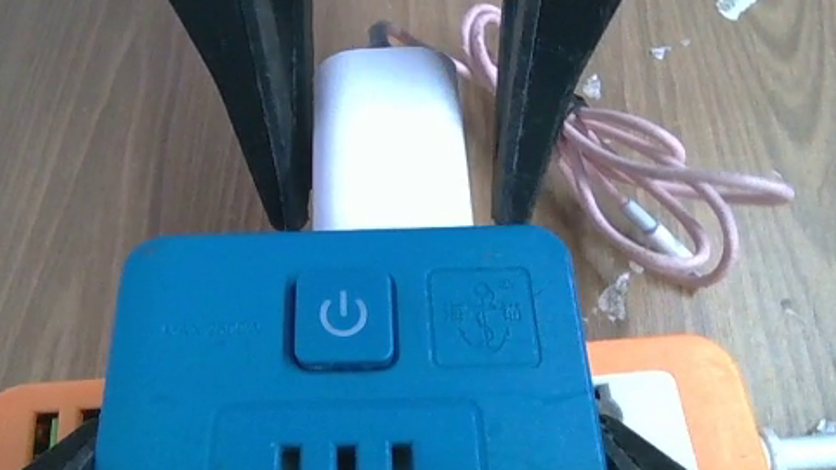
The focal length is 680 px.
**Question:** If this image had been mistakenly mirrored left-to-right, on which side of the orange power strip would the blue adapter appear, left or right?
**Answer:** left

**Question:** With x increasing toward the image's left edge, which of the blue adapter or the orange power strip has the smaller x?
**Answer:** the blue adapter

**Question:** If a portrait-mode effect kept the foreground crisp and blurred the background, which of the orange power strip or the blue adapter would end up blurrier?
**Answer:** the orange power strip

**Question:** If a function returns true when its first argument is farther from the camera, does `check(the blue adapter, the orange power strip)` return true?
**Answer:** no

